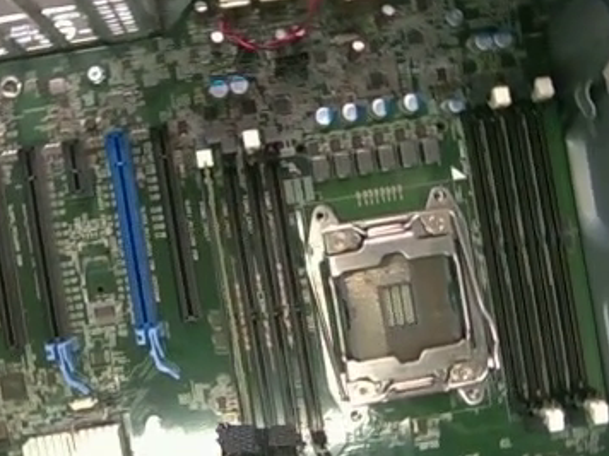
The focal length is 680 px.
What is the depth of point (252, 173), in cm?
31.3
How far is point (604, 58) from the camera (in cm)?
27.9
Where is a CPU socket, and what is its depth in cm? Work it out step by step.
Location: (407, 325)
Opposite edges: (389, 218), (415, 395)
Size in pixels = sqrt((415 - 389)^2 + (395 - 218)^2) = 179 px
Physical size ≈ 8.3 cm
Distance from the camera = focal length * physical size / size in pixels = 680 * 8.3 / 179 = 31.5 cm
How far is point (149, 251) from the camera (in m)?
0.316
